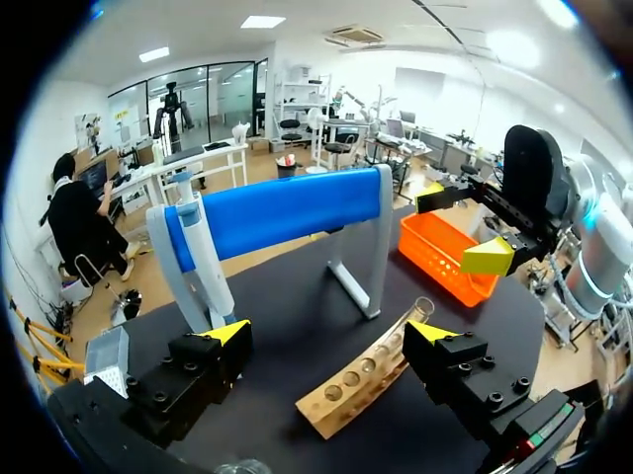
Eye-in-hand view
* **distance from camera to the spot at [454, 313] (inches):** 16
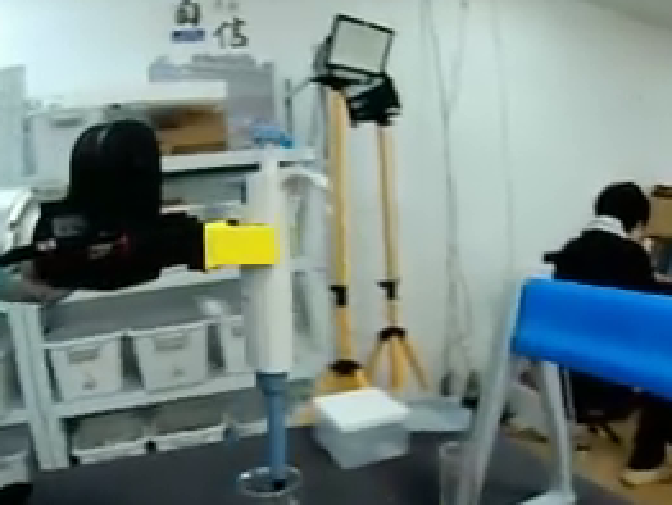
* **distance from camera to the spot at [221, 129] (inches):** 85
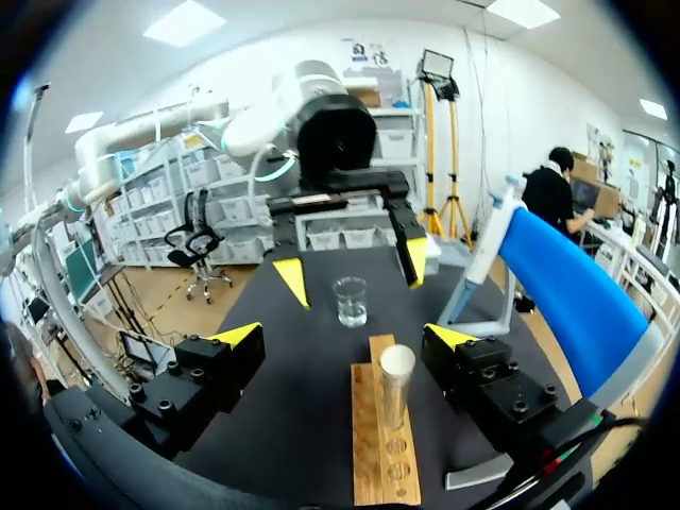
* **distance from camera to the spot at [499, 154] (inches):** 78
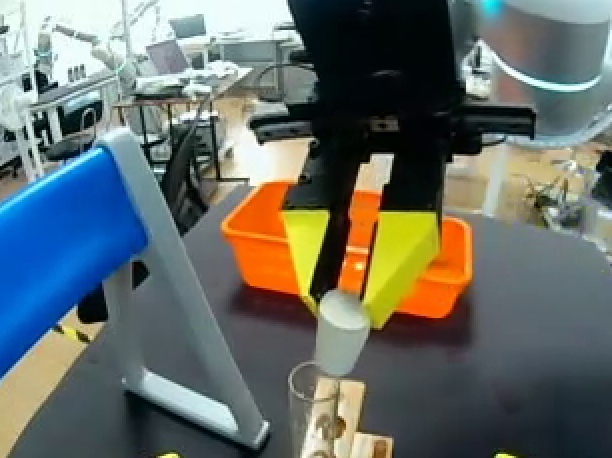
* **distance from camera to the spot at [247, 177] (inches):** 111
